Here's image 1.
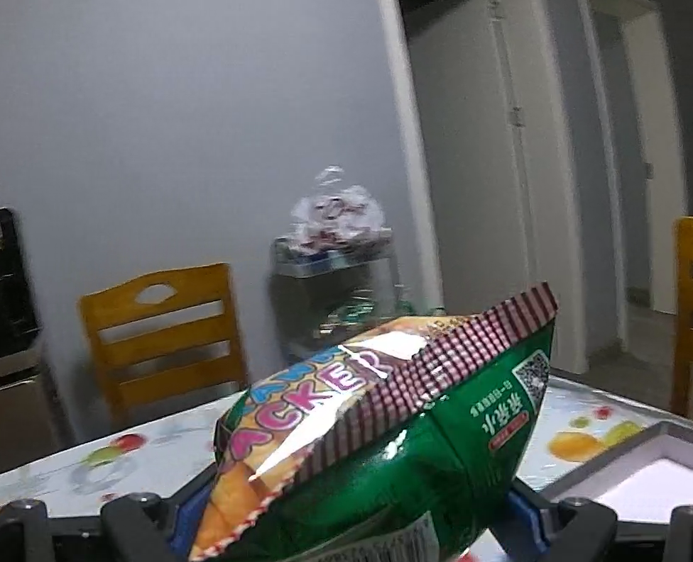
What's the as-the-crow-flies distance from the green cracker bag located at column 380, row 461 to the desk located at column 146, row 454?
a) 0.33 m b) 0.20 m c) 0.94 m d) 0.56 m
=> d)
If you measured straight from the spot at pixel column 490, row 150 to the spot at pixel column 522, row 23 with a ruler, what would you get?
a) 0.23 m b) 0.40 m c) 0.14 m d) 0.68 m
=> d)
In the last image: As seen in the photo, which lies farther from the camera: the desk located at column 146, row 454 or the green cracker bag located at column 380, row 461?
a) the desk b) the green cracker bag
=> a)
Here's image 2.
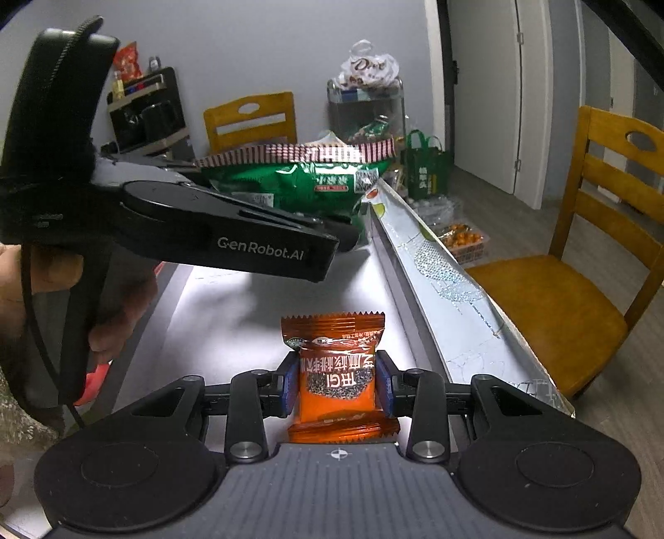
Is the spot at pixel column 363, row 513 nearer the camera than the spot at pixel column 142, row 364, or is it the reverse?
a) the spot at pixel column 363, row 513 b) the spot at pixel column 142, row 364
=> a)
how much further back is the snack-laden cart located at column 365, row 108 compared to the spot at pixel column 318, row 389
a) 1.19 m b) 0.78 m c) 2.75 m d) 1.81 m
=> a)
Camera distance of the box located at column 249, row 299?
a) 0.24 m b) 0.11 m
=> a)
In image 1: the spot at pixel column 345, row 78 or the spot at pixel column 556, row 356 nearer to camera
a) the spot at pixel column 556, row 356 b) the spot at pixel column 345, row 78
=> b)
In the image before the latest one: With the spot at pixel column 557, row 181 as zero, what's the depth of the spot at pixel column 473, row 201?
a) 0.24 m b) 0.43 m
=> b)
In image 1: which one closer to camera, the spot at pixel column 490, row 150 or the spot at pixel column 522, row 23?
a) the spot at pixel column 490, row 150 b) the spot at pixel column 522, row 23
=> b)
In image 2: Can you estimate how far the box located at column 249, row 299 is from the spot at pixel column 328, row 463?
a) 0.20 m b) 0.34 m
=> a)
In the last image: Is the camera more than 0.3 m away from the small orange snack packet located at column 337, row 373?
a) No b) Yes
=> a)
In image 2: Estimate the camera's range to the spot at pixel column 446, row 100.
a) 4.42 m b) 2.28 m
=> b)
